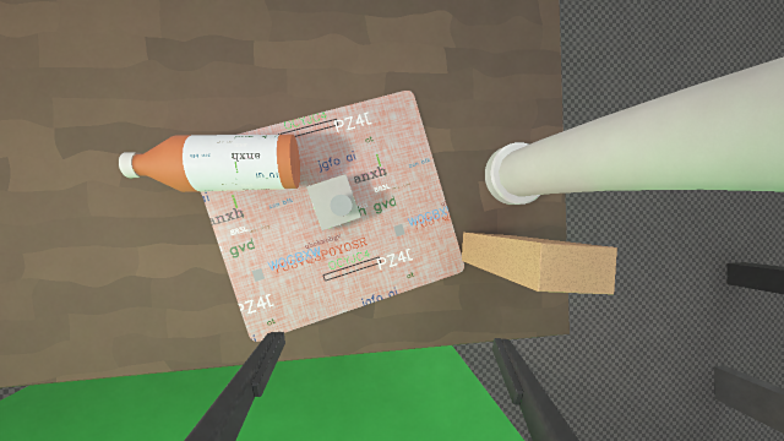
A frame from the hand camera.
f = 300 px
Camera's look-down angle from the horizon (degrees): 83
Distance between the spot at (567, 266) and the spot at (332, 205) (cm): 26.2
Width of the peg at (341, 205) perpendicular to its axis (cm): 2.7
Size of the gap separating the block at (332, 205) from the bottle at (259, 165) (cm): 1.1
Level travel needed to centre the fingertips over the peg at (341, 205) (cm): 6.3
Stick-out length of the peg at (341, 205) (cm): 2.1
